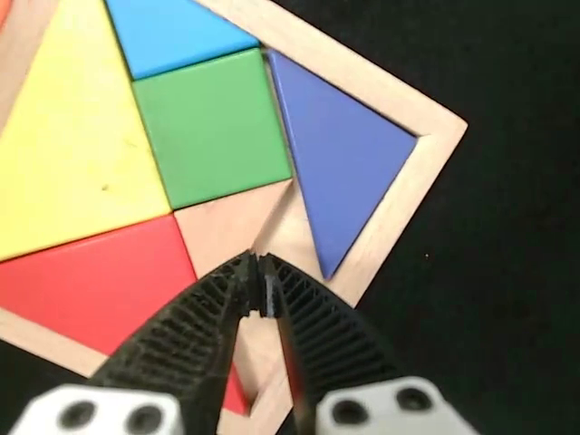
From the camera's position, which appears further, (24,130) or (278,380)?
(278,380)

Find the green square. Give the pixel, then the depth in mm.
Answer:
(213, 127), 115 mm

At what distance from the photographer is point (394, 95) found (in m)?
0.116

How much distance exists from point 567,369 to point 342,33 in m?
0.135

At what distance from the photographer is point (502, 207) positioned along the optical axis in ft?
0.425

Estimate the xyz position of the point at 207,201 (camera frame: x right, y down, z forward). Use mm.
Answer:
(-23, -3, 121)

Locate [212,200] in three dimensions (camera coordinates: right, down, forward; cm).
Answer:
(-2.1, -0.3, 12.0)

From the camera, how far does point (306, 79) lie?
11.4 cm

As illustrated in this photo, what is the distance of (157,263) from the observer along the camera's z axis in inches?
4.84

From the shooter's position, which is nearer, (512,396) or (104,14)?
(104,14)

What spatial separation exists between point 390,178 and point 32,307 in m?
0.114

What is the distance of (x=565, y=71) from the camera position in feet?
0.400

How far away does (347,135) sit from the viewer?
11.7 centimetres

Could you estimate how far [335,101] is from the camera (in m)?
0.116

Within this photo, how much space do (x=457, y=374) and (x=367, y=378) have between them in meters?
0.073

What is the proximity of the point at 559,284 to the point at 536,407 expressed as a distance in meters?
0.046

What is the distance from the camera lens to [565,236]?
13.2 centimetres
